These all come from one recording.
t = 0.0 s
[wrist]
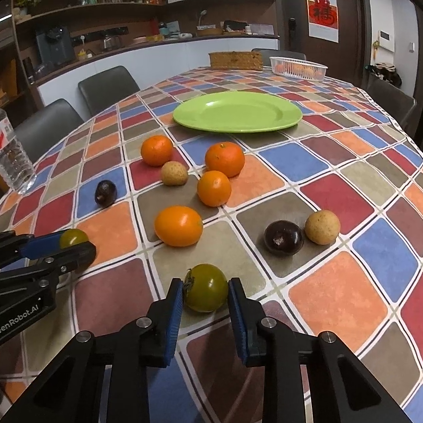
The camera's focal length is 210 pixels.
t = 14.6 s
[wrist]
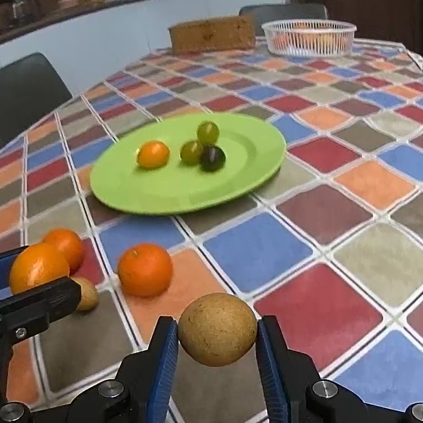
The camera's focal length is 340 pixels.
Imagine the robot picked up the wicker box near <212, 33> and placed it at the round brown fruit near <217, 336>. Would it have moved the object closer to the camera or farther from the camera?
Closer.
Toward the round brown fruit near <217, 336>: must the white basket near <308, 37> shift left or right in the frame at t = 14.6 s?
Left.
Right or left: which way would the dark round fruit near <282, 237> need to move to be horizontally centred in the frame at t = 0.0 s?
Left.
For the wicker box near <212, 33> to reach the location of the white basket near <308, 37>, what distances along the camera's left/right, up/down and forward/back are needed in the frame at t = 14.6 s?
23.6 centimeters right, 11.1 centimeters down, 16.8 centimeters back.
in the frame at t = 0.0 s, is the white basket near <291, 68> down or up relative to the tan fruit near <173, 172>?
Up.
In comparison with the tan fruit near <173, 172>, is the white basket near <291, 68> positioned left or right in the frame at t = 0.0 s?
Right.
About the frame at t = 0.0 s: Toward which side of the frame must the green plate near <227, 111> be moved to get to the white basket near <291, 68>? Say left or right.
Right.
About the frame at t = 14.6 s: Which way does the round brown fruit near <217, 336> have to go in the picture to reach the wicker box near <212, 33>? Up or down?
Up.
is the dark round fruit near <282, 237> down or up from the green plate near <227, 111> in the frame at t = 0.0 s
Down.
